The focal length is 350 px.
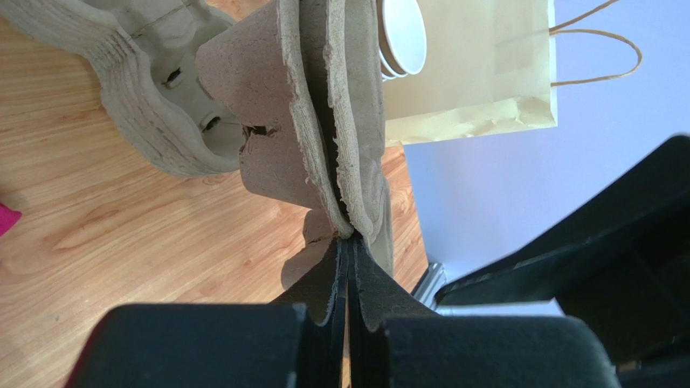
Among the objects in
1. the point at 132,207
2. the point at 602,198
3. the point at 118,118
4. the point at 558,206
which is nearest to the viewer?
the point at 602,198

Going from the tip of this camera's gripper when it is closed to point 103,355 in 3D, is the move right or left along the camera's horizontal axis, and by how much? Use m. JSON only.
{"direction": "left", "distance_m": 0.021}

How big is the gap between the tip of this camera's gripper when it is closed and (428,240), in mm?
669

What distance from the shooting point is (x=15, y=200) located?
227mm

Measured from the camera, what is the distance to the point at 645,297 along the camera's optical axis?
0.15 meters

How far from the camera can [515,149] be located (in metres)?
0.61

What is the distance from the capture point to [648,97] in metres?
0.50

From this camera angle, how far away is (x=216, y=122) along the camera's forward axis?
0.934 ft

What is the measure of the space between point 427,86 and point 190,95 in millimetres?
283

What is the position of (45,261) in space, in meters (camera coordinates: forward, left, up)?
(0.238, 0.209, -0.044)

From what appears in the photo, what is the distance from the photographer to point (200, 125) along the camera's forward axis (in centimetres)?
27.3

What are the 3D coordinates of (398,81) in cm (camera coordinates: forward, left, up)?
(46.0, -6.4, 15.2)

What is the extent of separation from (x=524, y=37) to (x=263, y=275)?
390mm

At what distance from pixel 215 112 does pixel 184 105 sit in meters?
0.03

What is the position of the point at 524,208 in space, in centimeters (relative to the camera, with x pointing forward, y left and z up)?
(65.9, -33.1, -2.2)

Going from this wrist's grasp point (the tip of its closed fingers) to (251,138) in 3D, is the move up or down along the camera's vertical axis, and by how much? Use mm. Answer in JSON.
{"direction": "up", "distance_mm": 45}

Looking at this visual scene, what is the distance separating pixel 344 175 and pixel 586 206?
0.11 m

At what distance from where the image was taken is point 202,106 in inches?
10.80

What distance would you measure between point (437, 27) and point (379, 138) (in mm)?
336

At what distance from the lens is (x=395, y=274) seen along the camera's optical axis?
0.65m

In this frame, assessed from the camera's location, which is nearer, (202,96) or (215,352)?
(215,352)

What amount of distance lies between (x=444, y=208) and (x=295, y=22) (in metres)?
0.67

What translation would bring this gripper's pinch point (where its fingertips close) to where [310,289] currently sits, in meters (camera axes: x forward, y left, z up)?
(-0.063, 0.009, -0.004)

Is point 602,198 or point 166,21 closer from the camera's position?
point 602,198

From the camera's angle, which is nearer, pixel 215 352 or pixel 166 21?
pixel 215 352

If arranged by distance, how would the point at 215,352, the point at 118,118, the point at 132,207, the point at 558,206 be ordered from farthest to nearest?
the point at 558,206
the point at 132,207
the point at 118,118
the point at 215,352

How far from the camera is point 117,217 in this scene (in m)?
0.28
